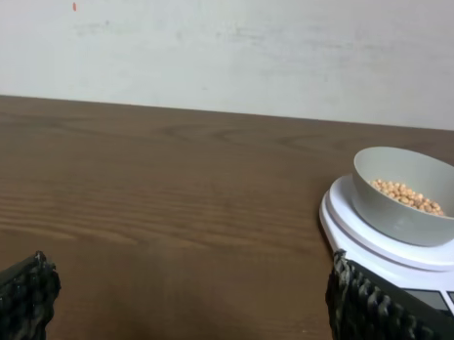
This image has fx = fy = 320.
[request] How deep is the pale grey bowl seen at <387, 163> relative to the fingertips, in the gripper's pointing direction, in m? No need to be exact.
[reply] about 0.25 m
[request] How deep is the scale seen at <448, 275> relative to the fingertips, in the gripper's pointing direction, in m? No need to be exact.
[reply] about 0.14 m
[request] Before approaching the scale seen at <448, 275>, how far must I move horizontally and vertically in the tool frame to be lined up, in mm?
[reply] 229 mm to the right; 142 mm down
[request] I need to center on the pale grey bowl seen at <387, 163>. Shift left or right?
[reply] right
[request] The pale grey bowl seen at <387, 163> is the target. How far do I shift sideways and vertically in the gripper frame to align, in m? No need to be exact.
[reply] 0.22 m to the right; 0.08 m down
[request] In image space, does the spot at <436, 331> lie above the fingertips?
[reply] no
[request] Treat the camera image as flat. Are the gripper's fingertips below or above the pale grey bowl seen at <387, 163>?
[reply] below
